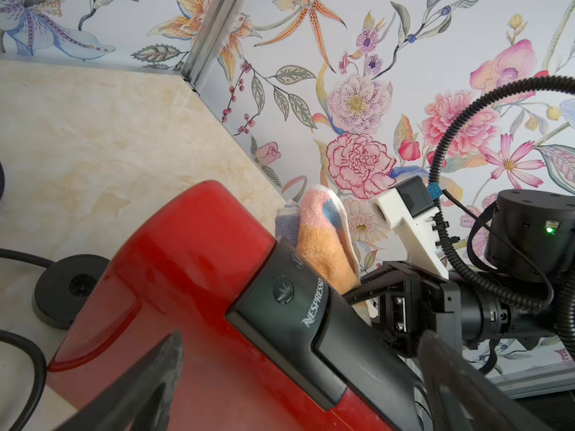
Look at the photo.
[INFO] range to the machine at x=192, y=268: 11.9 centimetres
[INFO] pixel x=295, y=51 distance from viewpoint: 49.4 centimetres
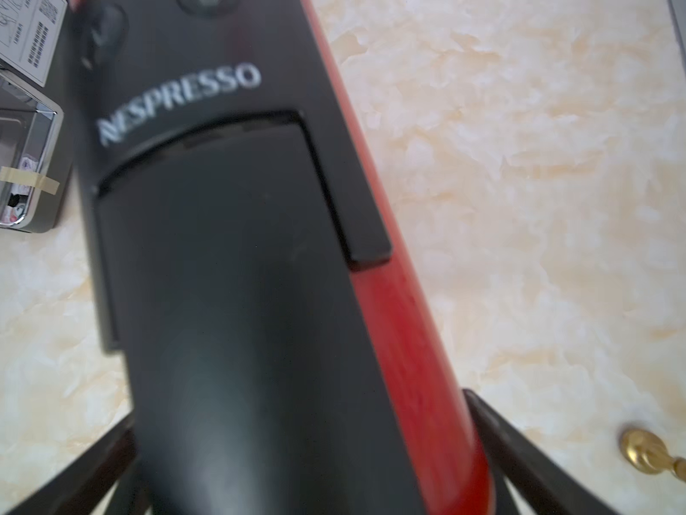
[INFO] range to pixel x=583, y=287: 25.4 centimetres
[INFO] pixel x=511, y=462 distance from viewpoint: 7.7 centimetres
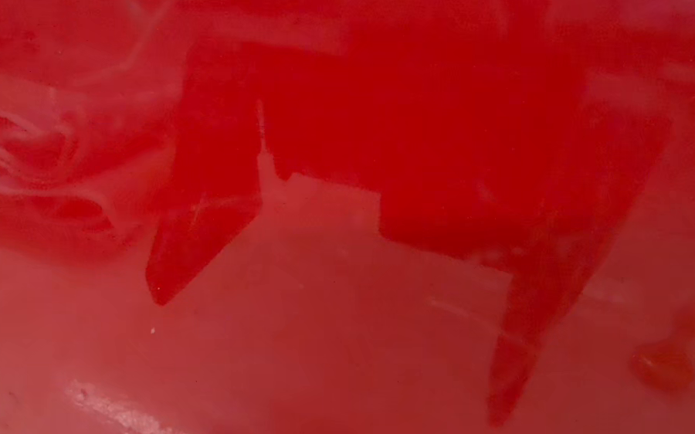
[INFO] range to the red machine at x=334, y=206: 8.1 centimetres
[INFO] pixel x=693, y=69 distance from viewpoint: 7.2 centimetres
